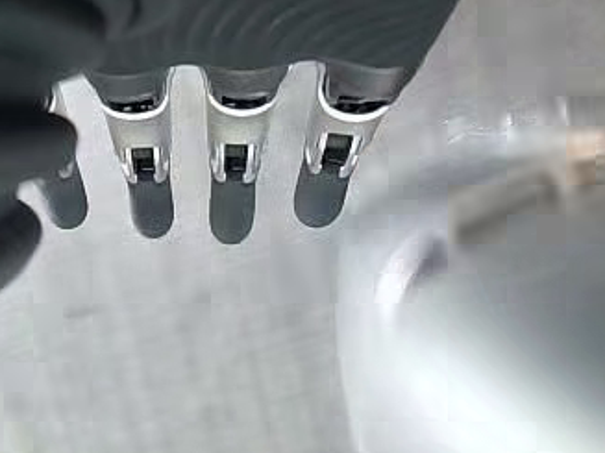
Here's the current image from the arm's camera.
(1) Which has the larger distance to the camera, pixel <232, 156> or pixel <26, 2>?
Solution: pixel <232, 156>
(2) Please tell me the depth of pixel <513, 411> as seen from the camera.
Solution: 183 mm
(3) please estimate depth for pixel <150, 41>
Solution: 84 mm
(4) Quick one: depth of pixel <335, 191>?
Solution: 181 mm
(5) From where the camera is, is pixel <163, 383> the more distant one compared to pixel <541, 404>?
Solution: yes
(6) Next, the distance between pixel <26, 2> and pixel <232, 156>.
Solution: 111 mm
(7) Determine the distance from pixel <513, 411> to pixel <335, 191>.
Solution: 83 mm
